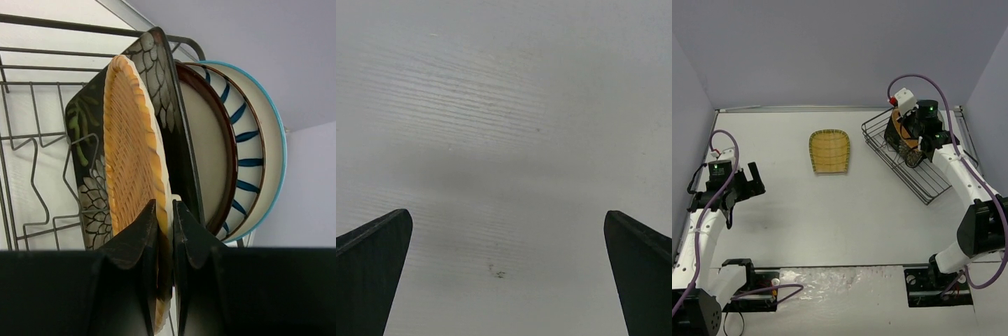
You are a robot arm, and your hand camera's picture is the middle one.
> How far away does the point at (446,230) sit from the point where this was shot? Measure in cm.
around 27.3 centimeters
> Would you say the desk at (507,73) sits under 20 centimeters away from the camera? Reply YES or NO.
NO
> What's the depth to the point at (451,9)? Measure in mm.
around 258 millimeters
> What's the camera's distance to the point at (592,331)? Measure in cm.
around 30.1 centimeters
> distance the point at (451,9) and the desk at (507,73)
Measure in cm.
around 6.4 centimeters
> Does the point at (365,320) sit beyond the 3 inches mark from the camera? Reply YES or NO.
YES
